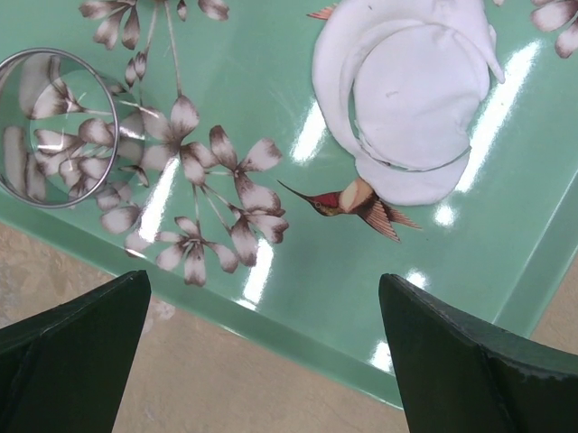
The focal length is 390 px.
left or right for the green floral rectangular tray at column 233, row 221 Left.
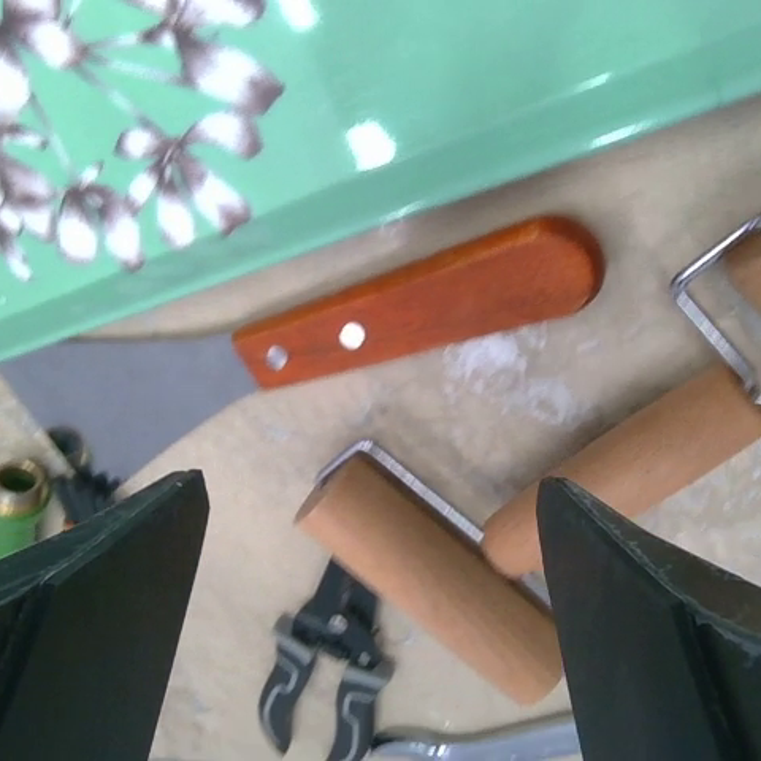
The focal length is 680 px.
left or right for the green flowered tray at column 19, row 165 Left.
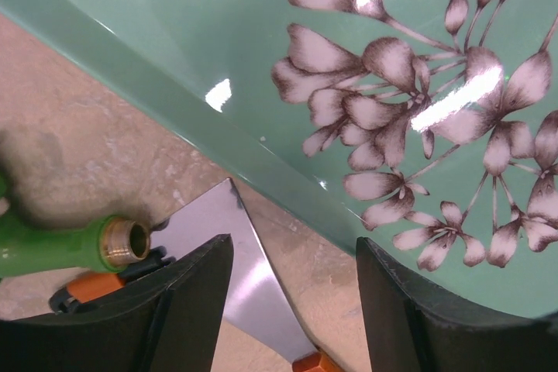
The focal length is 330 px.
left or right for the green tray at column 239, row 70 Left.
